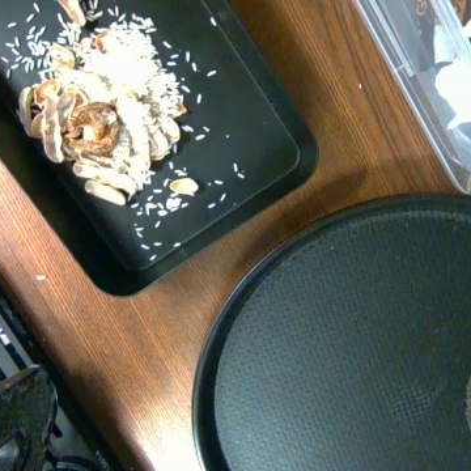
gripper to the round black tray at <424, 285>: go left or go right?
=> right
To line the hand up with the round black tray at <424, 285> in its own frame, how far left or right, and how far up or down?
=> 13.0 centimetres right, then 11.4 centimetres down
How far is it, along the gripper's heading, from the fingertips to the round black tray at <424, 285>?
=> ~22.0 centimetres
